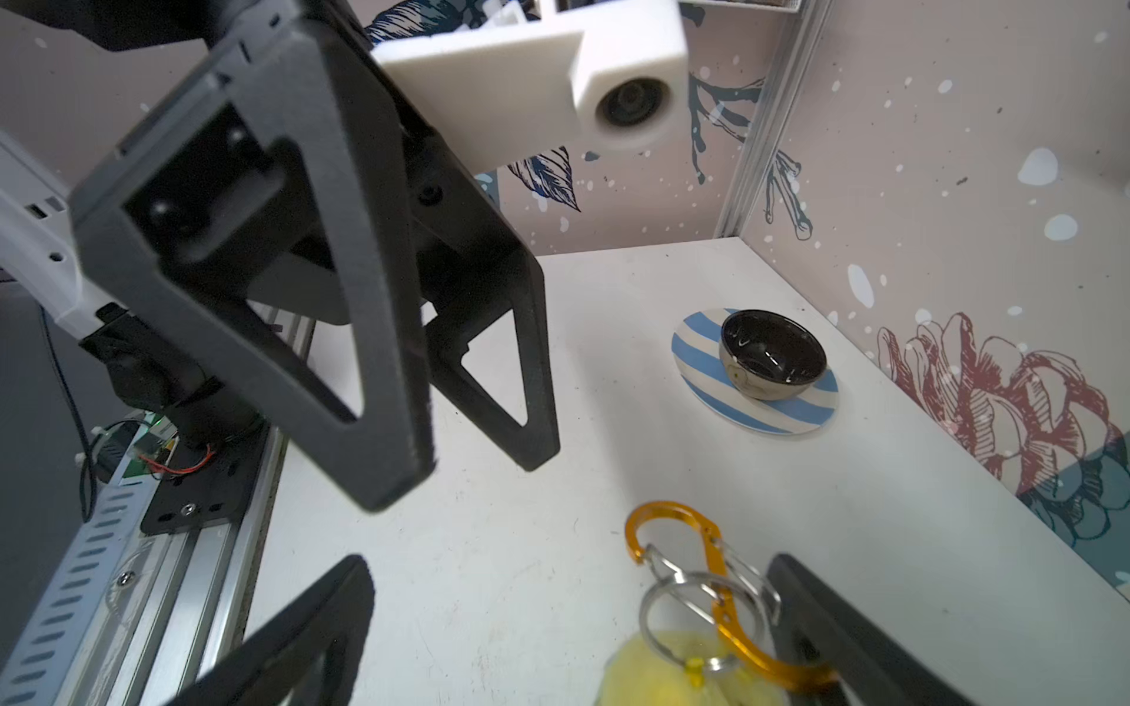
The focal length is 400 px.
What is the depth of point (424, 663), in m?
0.277
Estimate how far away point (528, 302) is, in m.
0.146
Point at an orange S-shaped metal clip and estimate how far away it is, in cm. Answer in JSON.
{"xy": [798, 678], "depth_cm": 8.3}
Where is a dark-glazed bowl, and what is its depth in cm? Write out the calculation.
Pixel: (771, 354)
Edge pixels: (719, 355), (825, 355)
Size in the image = 825 - 719 = 106 px
Actual size ≈ 11.8 cm
Distance from the camera = focal length · actual size / size in the image = 400 · 11.8 / 106 = 44.5 cm
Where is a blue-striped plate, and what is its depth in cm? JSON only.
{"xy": [794, 415], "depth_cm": 45.0}
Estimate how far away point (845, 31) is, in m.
0.549
